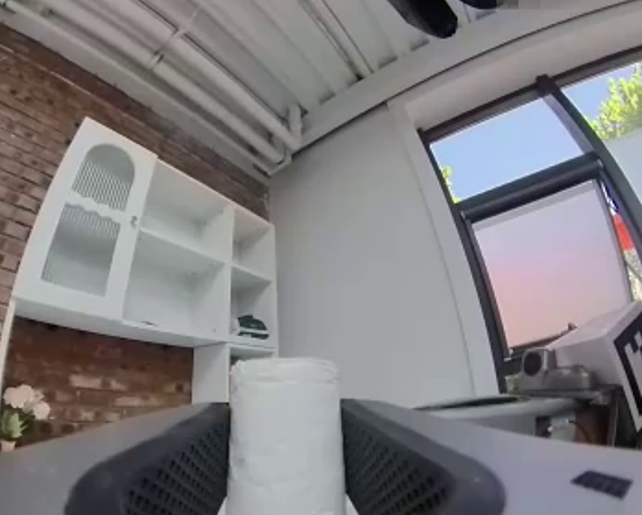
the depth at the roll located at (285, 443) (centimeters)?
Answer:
8.6
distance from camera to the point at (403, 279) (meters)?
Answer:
1.359
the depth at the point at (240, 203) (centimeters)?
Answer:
185.5
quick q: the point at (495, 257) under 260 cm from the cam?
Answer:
yes
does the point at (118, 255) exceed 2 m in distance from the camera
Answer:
no
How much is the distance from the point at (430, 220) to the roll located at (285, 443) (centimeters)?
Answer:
144.4
